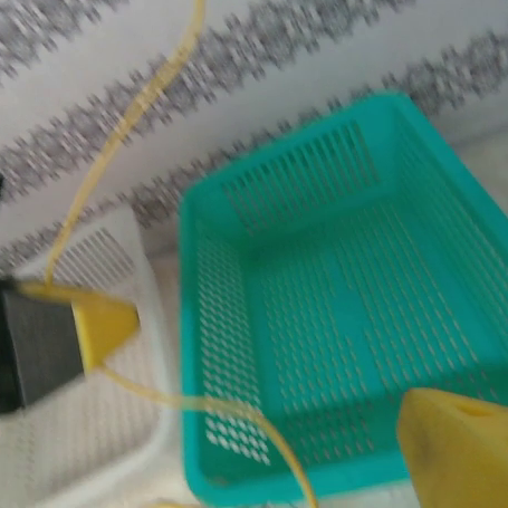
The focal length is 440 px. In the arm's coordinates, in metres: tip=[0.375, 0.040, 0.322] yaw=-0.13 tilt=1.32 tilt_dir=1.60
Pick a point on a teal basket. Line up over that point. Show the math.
Teal basket: pixel (355, 272)
Where the gripper would land: below the picture
Gap right in the picture ≈ 0.020 m
Gap up in the picture ≈ 0.268 m
Picture right, in the arm's axes = (cos(yaw), sin(yaw)) = (cos(-0.13), sin(-0.13)) = (0.992, -0.130)
Picture up, in the arm's axes = (-sin(yaw), cos(yaw)) = (0.130, 0.992)
Move = gap right · picture right + gap up · picture up = 0.020 · (0.992, -0.130) + 0.268 · (0.130, 0.992) = (0.055, 0.263) m
New position = tip + move = (0.375, 0.040) + (0.055, 0.263) = (0.430, 0.303) m
Length of the move = √(0.055² + 0.263²) = 0.269 m
Lined up to begin with (within 0.02 m)? 0.269 ≥ 0.02, so no
